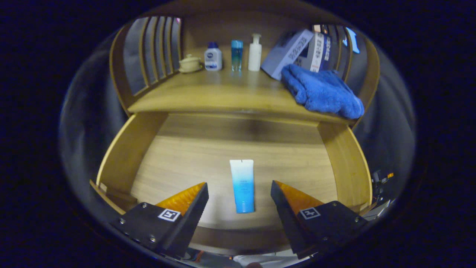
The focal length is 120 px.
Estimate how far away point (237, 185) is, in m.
0.213
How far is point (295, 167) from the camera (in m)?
0.260
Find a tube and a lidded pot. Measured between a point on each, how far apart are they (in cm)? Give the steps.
Tube: at (242, 185), depth: about 21.4 cm
Lidded pot: at (190, 63), depth: about 31.6 cm
Difference in the image plane: about 43.7 cm
Depth difference = 31.6 - 21.4 = 10.2 cm
Total distance = sqrt(difference in the image plane^2 + depth difference^2) = sqrt(43.7^2 + 10.2^2) = 44.9 cm
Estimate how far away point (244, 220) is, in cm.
17.9
